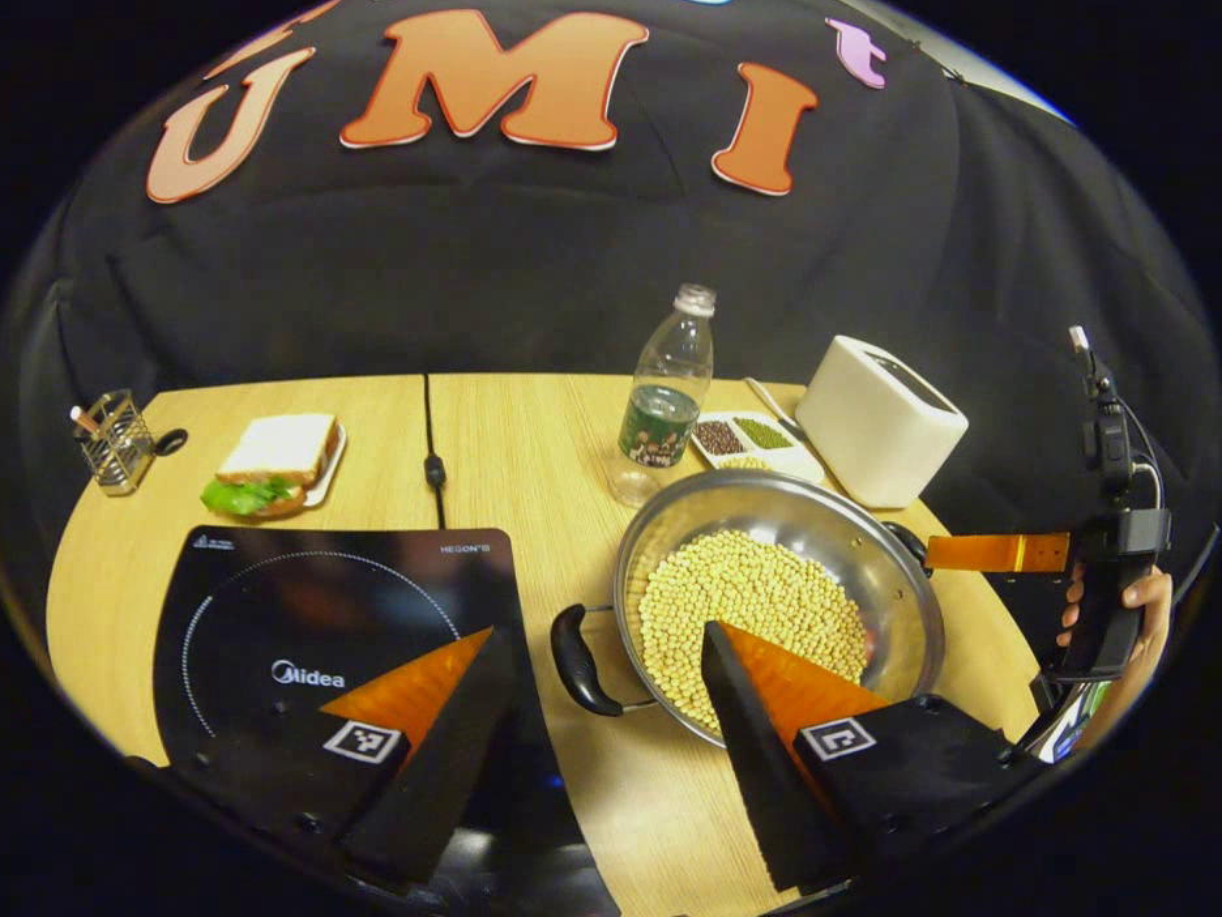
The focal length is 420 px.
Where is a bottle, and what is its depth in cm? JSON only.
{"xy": [674, 366], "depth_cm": 30.4}
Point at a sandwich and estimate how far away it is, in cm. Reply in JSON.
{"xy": [278, 461], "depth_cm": 31.1}
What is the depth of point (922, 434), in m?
0.347
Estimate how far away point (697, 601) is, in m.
0.291
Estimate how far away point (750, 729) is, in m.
0.074
